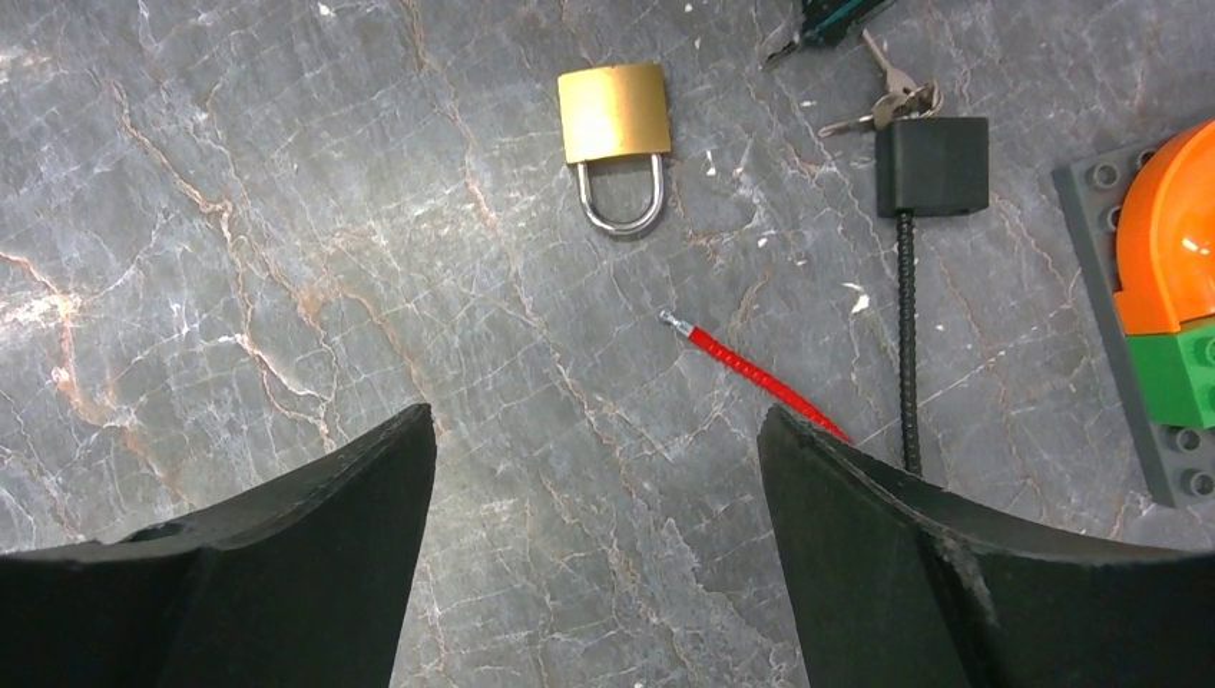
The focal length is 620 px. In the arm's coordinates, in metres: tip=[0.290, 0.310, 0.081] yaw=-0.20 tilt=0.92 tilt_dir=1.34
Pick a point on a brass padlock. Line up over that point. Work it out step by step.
Brass padlock: pixel (613, 96)
Going straight down, the gripper lands at: (592, 398)
Gap right in the image ≈ 0.007 m
Gap up in the image ≈ 0.103 m
Image right, in the arm's axes = (cos(yaw), sin(yaw)) = (cos(-0.20), sin(-0.20)) = (0.980, -0.199)
Image up, in the arm's axes = (-sin(yaw), cos(yaw)) = (0.199, 0.980)
Move = gap right × image right + gap up × image up = 0.007 × (0.980, -0.199) + 0.103 × (0.199, 0.980) = (0.027, 0.100) m
Goal = tip + move = (0.290, 0.310) + (0.027, 0.100) = (0.317, 0.410) m
Length of the move = √(0.027² + 0.100²) = 0.104 m
Lined up already (within 0.02 m)? 0.104 ≥ 0.02, so no
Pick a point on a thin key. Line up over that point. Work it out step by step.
Thin key: pixel (900, 85)
Going straight down, the gripper lands at: (592, 398)
Gap right in the image ≈ 0.110 m
Gap up in the image ≈ 0.113 m
Image right, in the arm's axes = (cos(yaw), sin(yaw)) = (cos(-0.20), sin(-0.20)) = (0.980, -0.199)
Image up, in the arm's axes = (-sin(yaw), cos(yaw)) = (0.199, 0.980)
Move = gap right × image right + gap up × image up = 0.110 × (0.980, -0.199) + 0.113 × (0.199, 0.980) = (0.130, 0.089) m
Goal = tip + move = (0.290, 0.310) + (0.130, 0.089) = (0.420, 0.399) m
Length of the move = √(0.130² + 0.089²) = 0.158 m
Lined up already (within 0.02 m)? 0.158 ≥ 0.02, so no
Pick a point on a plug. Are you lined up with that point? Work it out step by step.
Plug: pixel (930, 156)
Going straight down, the gripper lands at: (592, 398)
Gap right in the image ≈ 0.113 m
Gap up in the image ≈ 0.082 m
Image right, in the arm's axes = (cos(yaw), sin(yaw)) = (cos(-0.20), sin(-0.20)) = (0.980, -0.199)
Image up, in the arm's axes = (-sin(yaw), cos(yaw)) = (0.199, 0.980)
Move = gap right × image right + gap up × image up = 0.113 × (0.980, -0.199) + 0.082 × (0.199, 0.980) = (0.127, 0.058) m
Goal = tip + move = (0.290, 0.310) + (0.127, 0.058) = (0.417, 0.368) m
Length of the move = √(0.127² + 0.058²) = 0.140 m
Lined up (within 0.02 m)? 0.140 ≥ 0.02, so no
